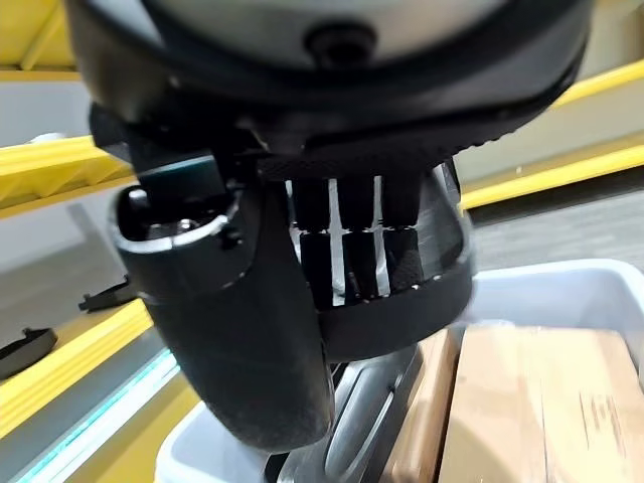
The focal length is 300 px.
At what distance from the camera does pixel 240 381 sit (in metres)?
0.079

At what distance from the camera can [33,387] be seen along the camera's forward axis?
0.513m

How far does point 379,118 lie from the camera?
2.11 inches

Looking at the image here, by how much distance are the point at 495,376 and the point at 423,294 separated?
369 millimetres

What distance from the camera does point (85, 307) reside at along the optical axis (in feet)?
2.838

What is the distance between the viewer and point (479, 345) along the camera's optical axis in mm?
429

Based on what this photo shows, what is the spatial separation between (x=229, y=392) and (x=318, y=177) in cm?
6.2

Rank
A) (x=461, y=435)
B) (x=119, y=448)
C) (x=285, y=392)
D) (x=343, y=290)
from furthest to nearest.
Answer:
(x=119, y=448)
(x=461, y=435)
(x=343, y=290)
(x=285, y=392)

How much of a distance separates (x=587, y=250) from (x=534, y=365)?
104.9 centimetres

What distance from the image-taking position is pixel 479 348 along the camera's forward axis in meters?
0.425

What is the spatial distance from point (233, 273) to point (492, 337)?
1.534 feet

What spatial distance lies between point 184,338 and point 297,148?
51mm

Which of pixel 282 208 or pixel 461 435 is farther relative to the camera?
pixel 461 435

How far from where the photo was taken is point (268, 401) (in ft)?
0.274

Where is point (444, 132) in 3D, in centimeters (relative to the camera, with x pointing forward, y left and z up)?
(5.9, -2.4, 2.3)

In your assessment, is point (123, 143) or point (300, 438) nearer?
point (123, 143)

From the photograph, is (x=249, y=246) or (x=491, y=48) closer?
(x=491, y=48)

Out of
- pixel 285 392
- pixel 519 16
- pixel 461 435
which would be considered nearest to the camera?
pixel 519 16

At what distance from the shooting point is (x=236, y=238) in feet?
0.203

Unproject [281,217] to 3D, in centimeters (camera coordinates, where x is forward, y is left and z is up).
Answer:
(7.3, 1.0, 0.8)

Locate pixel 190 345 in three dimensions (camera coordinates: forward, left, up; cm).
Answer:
(7.2, 3.1, -2.2)

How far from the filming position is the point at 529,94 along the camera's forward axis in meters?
0.052

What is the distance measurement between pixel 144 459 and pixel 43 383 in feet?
1.144
